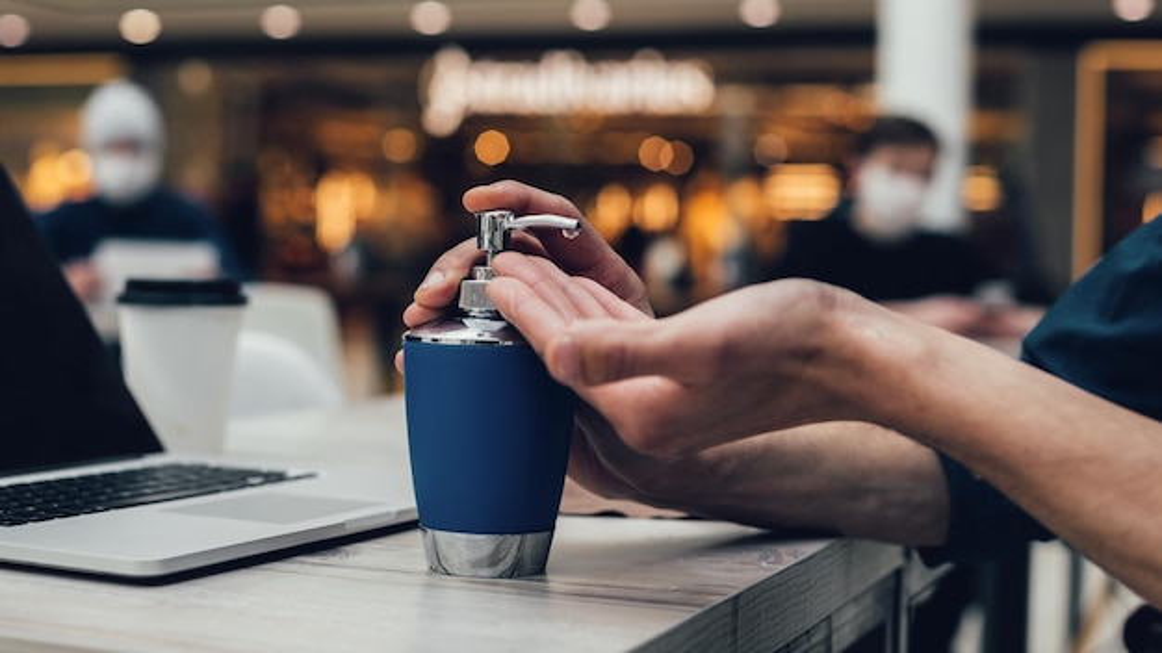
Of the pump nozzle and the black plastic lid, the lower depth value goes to the pump nozzle.
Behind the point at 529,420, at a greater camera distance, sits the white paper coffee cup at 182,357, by 43 centimetres.
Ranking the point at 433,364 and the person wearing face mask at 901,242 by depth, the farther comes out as the person wearing face mask at 901,242.
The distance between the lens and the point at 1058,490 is 116 centimetres.
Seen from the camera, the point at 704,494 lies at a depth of 130 centimetres.
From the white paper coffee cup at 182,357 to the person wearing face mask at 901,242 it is 262 centimetres.
